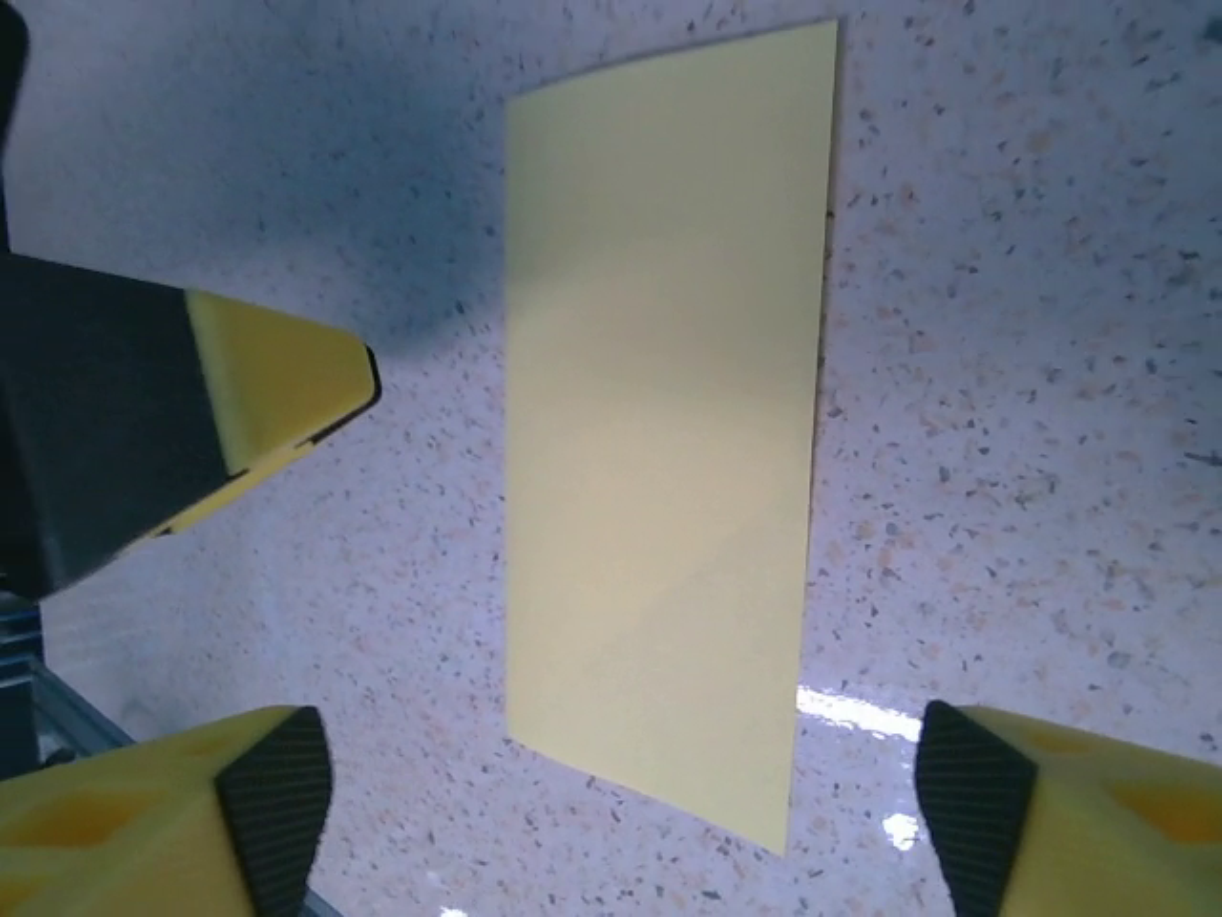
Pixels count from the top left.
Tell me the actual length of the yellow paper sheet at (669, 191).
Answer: 19.3 cm
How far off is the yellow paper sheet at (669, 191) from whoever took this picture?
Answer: 18.6 cm
